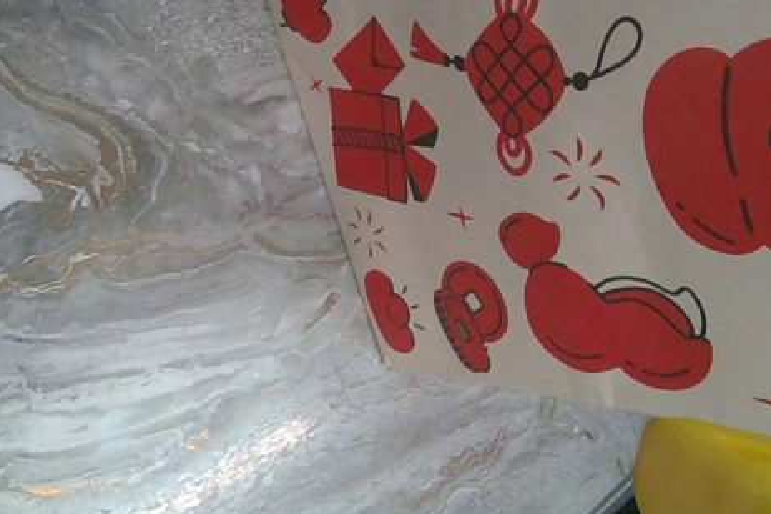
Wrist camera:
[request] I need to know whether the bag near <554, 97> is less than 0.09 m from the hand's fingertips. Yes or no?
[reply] No
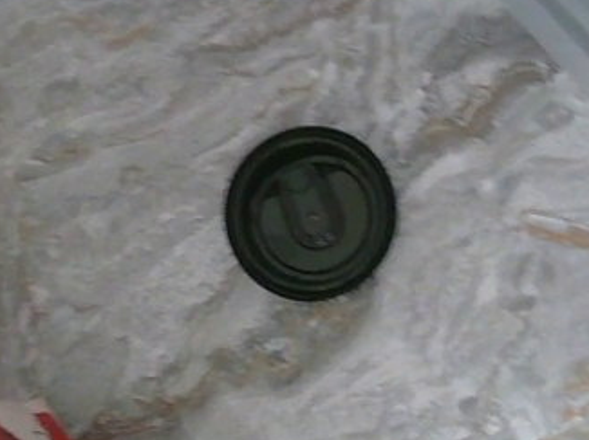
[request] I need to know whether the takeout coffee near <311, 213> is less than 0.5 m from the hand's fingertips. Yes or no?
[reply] Yes
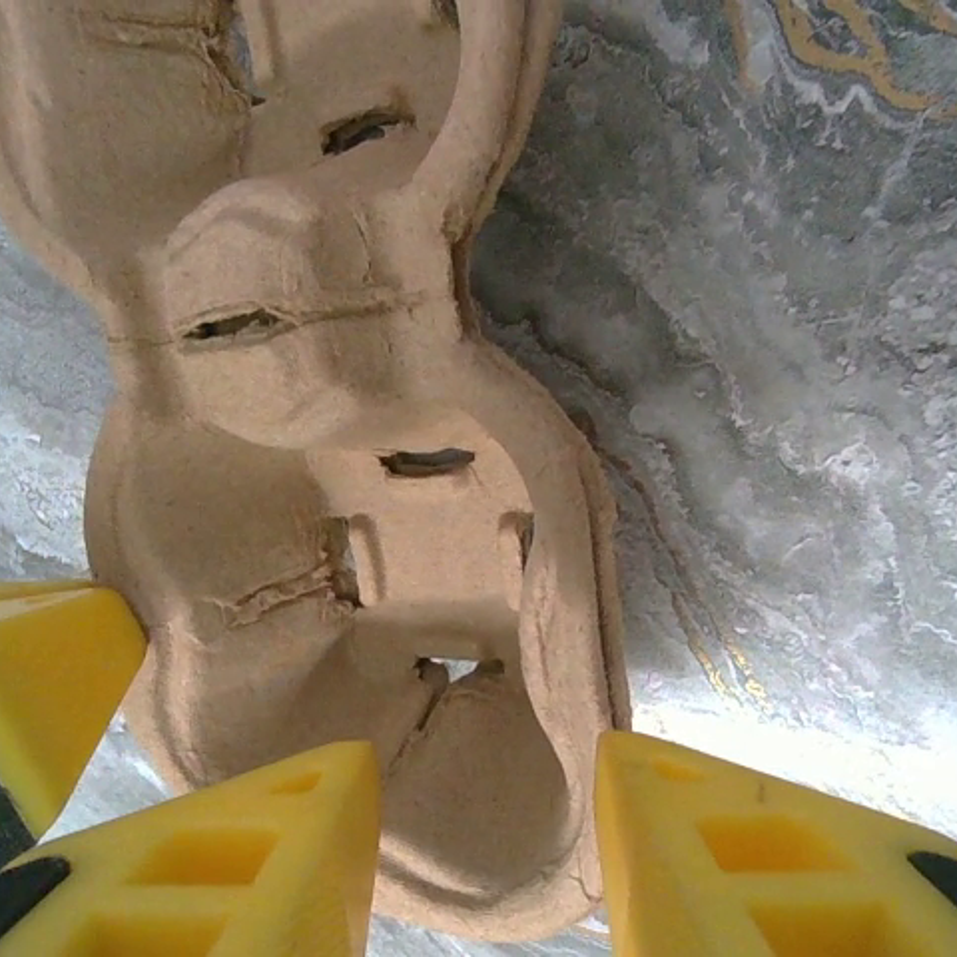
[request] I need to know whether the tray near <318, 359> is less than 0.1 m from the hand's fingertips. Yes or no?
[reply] Yes
